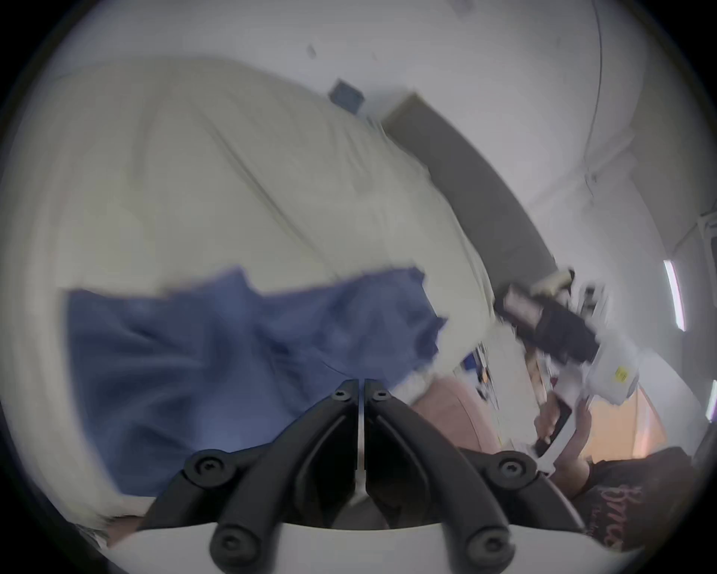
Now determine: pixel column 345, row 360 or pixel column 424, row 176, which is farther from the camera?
pixel column 424, row 176
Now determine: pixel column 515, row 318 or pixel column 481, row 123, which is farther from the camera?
pixel column 481, row 123
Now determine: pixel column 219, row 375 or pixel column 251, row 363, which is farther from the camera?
pixel column 251, row 363
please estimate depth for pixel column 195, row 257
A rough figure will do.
approx. 0.17 m
